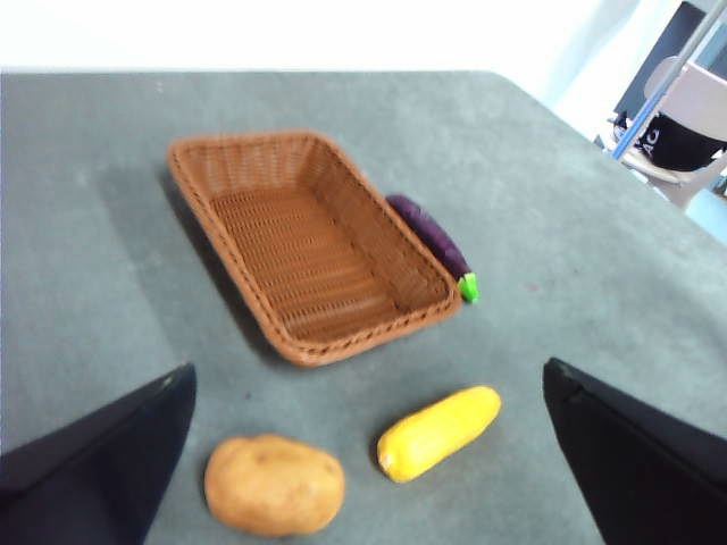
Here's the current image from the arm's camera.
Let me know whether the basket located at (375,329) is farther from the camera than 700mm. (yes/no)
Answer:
No
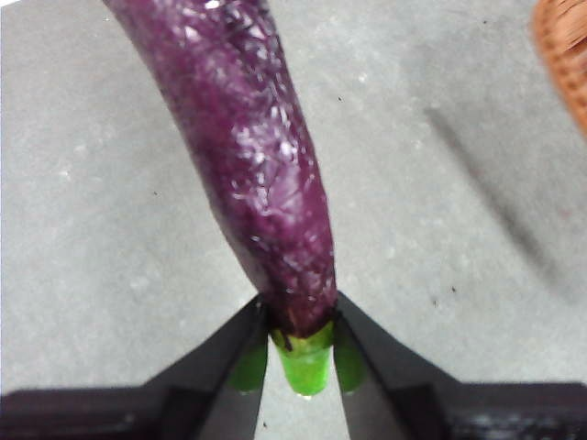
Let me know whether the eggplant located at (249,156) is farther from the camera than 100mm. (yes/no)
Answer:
No
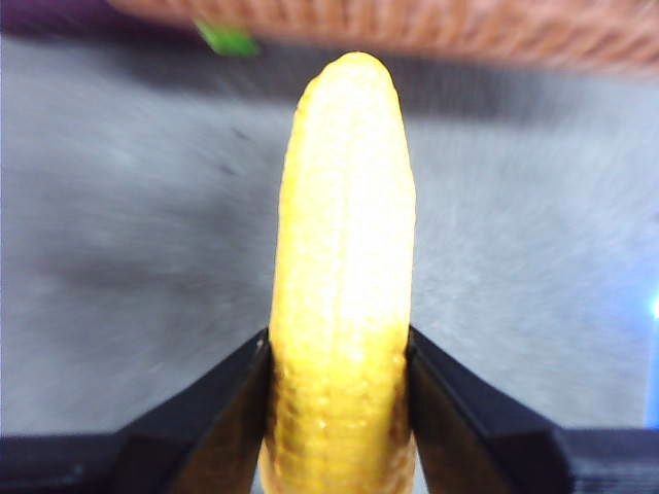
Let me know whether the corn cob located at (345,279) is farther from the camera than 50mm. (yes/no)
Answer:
Yes
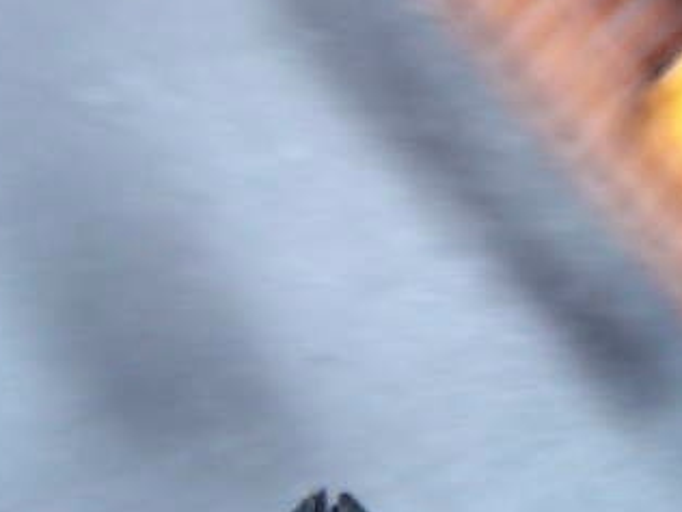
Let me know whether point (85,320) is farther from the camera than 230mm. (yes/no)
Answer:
Yes
